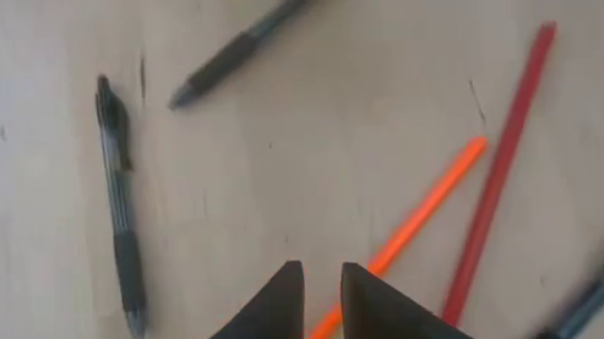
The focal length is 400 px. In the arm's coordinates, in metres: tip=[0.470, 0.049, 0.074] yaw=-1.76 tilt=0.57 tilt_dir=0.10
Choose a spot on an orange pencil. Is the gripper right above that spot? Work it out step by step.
Orange pencil: pixel (407, 230)
Spot straight below the gripper: (340, 289)
Offset right in the image: about 0.030 m
Offset up in the image: about 0.026 m
Image right, in the arm's axes = (cos(yaw), sin(yaw)) = (cos(-1.76), sin(-1.76)) = (-0.188, -0.982)
Image up, in the arm's axes = (-sin(yaw), cos(yaw)) = (0.982, -0.188)
Move = offset right * image right + offset up * image up = 0.030 * (-0.188, -0.982) + 0.026 * (0.982, -0.188) = (0.020, -0.034) m
Goal = tip + move = (0.470, 0.049) + (0.020, -0.034) = (0.490, 0.015) m
Distance to move = sqrt(0.020^2 + (-0.034)^2) = 0.039 m
Lined up (within 0.02 m)? 0.039 >= 0.02, so no
